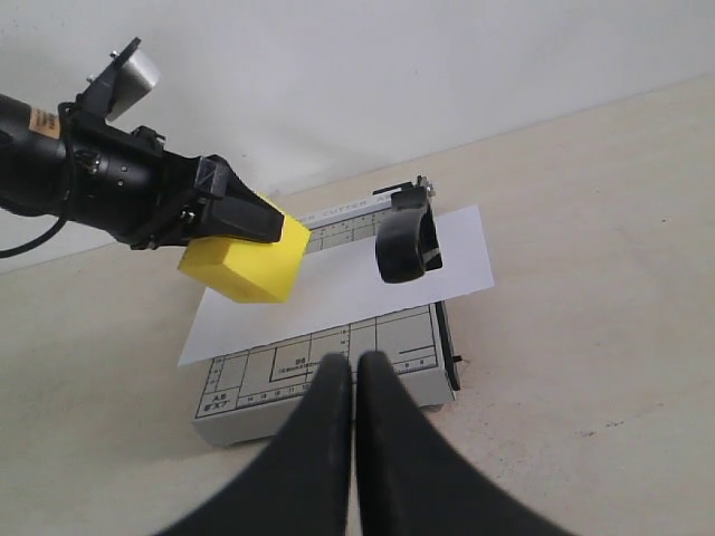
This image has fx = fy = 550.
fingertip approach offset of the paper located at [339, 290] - 11.7 in.
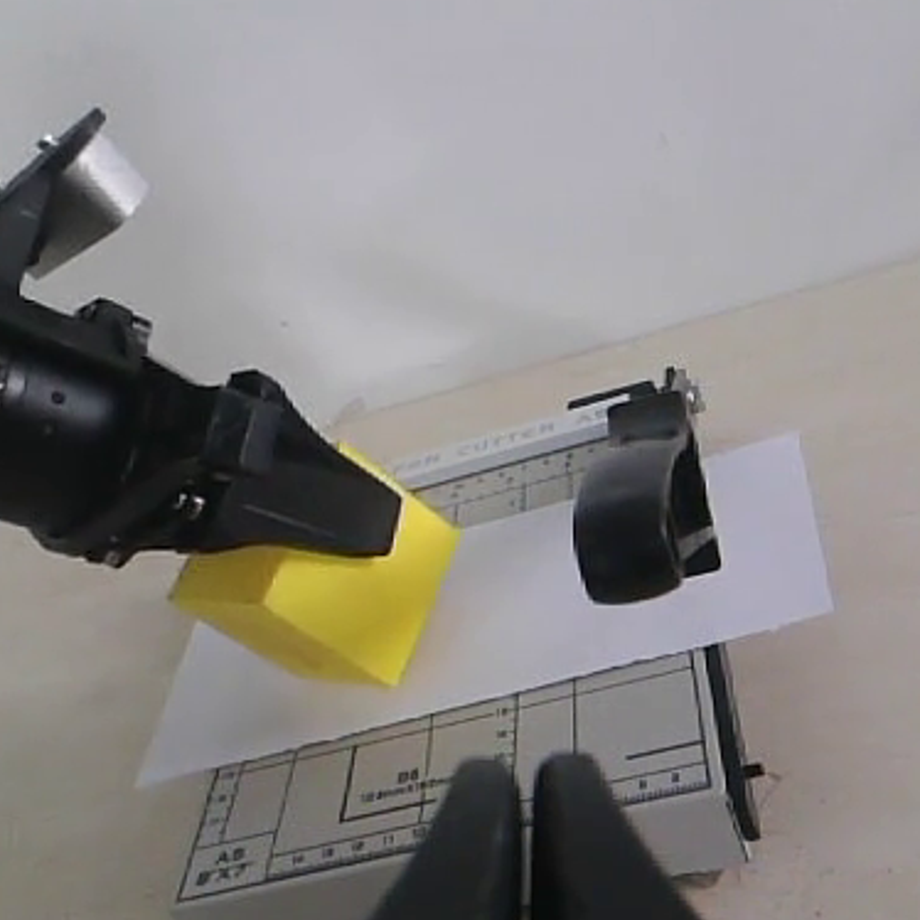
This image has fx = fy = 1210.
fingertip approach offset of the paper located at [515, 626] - 11.4 in.
